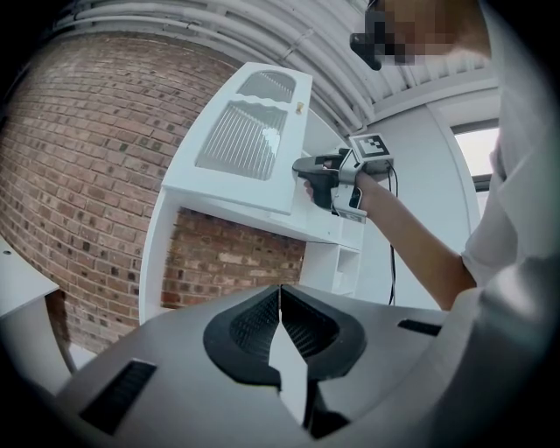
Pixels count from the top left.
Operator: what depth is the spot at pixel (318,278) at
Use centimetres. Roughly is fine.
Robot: 66
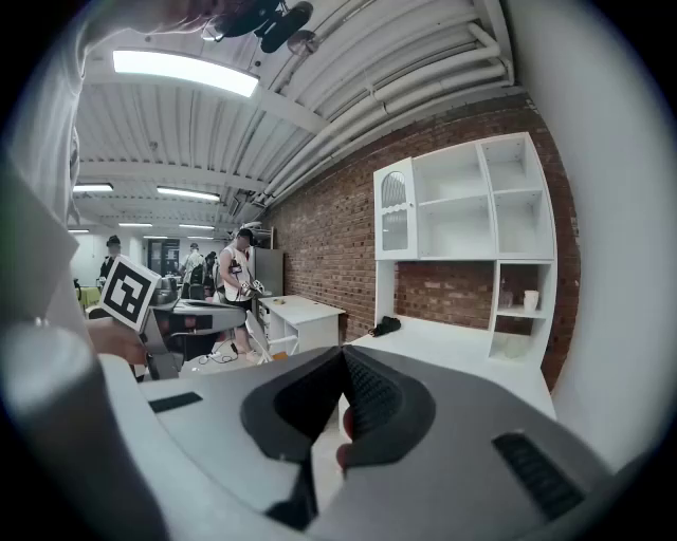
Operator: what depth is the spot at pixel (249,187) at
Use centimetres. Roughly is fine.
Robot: 281
